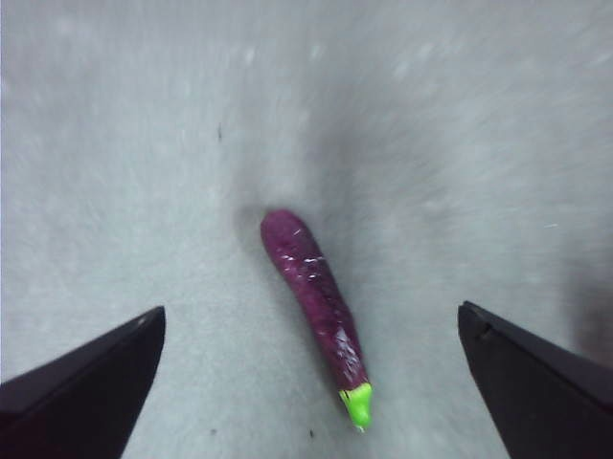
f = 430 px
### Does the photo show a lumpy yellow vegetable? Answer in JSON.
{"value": false}

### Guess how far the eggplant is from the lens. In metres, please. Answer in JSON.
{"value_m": 0.319}

